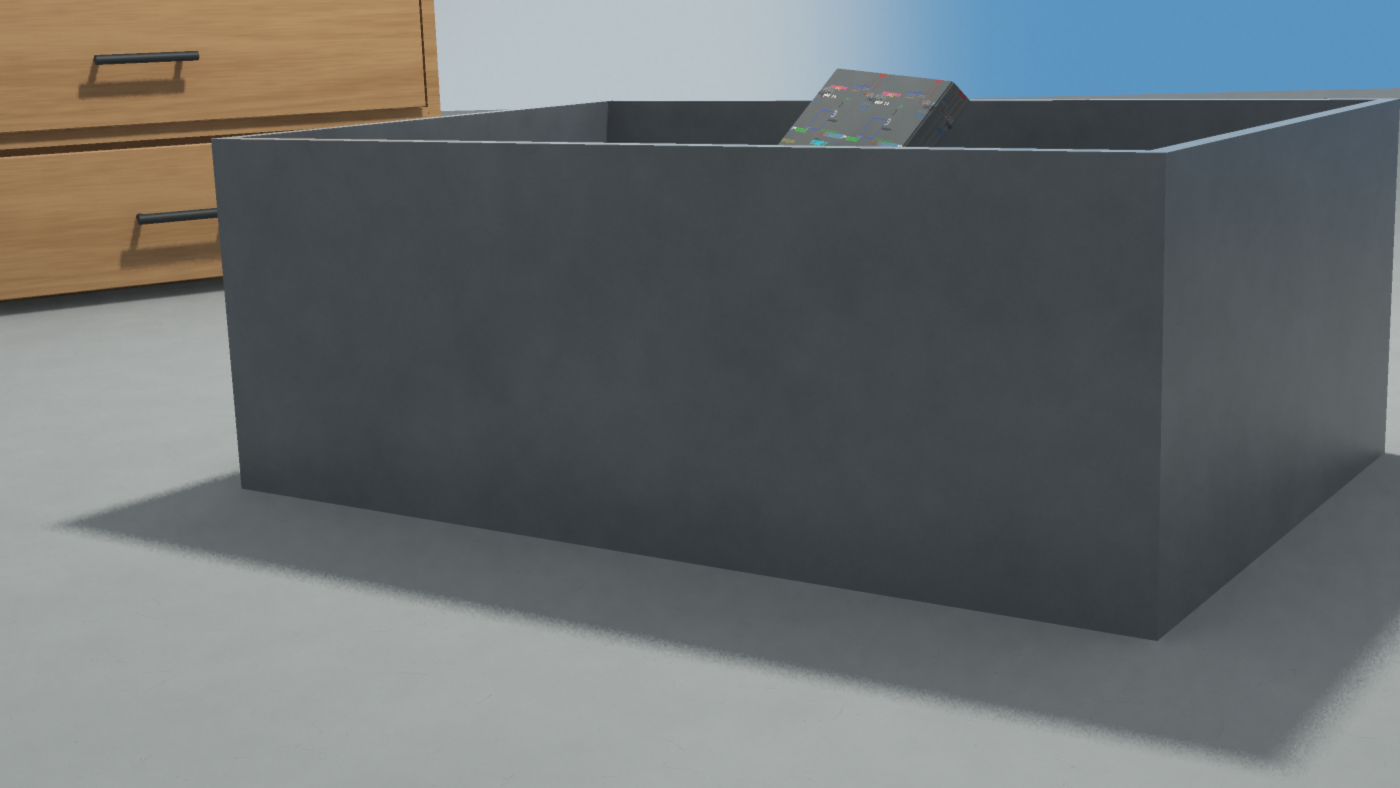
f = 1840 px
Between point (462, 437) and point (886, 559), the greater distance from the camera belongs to point (462, 437).
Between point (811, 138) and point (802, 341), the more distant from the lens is point (811, 138).
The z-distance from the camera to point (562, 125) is 54.5 inches.
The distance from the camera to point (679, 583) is 37.0 inches.
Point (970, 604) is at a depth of 34.8 inches.
